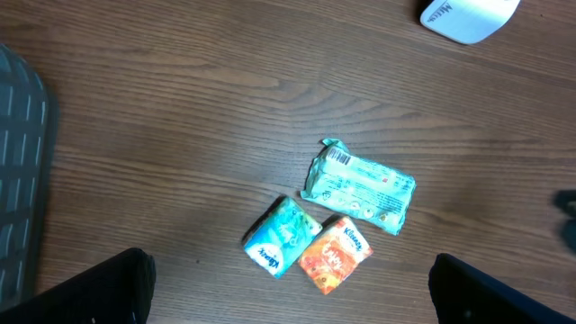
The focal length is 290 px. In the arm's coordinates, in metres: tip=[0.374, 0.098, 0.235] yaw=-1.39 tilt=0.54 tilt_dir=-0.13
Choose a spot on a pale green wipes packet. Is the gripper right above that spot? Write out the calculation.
Pale green wipes packet: at (355, 185)
Going straight down, the gripper lands at: (249, 203)
Offset right in the image ≈ 0.116 m
Offset up in the image ≈ 0.021 m
Image right, in the arm's axes = (cos(yaw), sin(yaw)) = (cos(-1.39), sin(-1.39)) = (0.180, -0.984)
Image up, in the arm's axes = (-sin(yaw), cos(yaw)) = (0.984, 0.180)
Move = offset right · image right + offset up · image up = 0.116 · (0.180, -0.984) + 0.021 · (0.984, 0.180) = (0.042, -0.110) m
New position = tip + move = (0.374, 0.098) + (0.042, -0.110) = (0.416, -0.012) m
Length of the move = √(0.042² + (-0.110)²) = 0.118 m
Lined up (within 0.02 m)? 0.118 ≥ 0.02, so no
